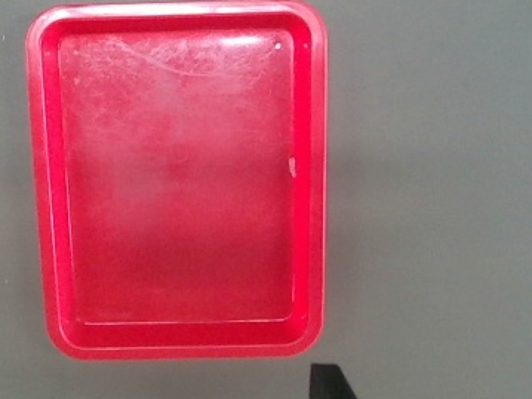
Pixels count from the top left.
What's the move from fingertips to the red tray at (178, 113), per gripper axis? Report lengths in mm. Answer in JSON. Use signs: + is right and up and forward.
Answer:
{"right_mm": 9, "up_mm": 66, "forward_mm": 391}
